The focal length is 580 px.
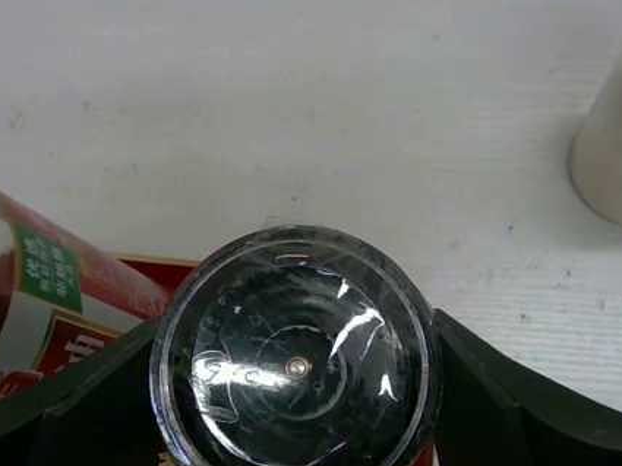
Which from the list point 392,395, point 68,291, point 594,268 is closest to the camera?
point 392,395

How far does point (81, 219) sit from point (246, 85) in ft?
0.366

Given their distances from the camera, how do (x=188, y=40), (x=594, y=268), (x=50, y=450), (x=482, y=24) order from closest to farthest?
(x=50, y=450) < (x=594, y=268) < (x=482, y=24) < (x=188, y=40)

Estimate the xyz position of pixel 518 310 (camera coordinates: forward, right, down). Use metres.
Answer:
(0.251, 0.091, 0.034)

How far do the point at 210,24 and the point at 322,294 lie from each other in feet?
0.833

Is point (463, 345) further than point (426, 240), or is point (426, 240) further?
point (426, 240)

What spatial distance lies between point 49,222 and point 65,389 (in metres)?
0.070

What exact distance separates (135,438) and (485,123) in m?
0.231

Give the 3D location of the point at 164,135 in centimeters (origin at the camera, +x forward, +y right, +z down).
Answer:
(30.8, -7.8, -5.2)

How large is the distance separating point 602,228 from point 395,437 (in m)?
0.194

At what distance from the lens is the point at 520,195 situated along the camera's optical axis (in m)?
0.268

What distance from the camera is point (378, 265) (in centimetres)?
11.8

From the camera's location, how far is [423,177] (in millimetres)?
278

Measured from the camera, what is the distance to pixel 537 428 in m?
0.072

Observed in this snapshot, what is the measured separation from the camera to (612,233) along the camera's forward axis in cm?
25.6

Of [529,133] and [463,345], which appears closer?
[463,345]

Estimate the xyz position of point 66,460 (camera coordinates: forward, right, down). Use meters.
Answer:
(0.078, -0.034, 0.031)

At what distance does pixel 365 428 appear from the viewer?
10.8 centimetres

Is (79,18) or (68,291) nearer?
(68,291)

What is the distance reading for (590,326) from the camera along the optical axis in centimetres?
24.4

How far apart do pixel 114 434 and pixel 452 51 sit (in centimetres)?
26.2

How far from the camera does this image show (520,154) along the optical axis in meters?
0.275

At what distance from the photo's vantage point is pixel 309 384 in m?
0.111
